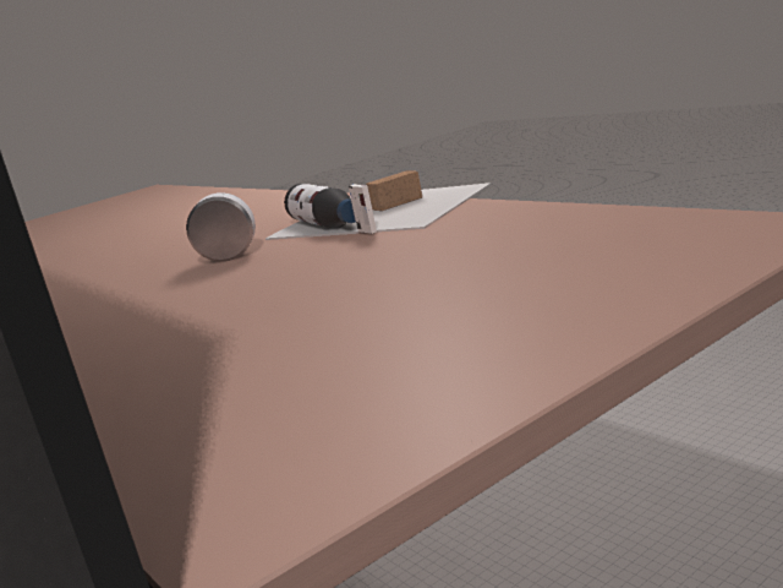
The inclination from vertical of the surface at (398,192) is 0°.
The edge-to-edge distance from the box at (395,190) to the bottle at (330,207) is 0.047 m.
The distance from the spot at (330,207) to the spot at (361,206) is 0.058 m.
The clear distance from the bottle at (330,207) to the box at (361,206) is 0.005 m.
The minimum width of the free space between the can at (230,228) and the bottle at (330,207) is 0.077 m.
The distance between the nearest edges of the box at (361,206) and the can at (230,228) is 0.130 m.
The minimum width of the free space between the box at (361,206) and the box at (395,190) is 0.099 m.
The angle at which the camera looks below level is 17°.
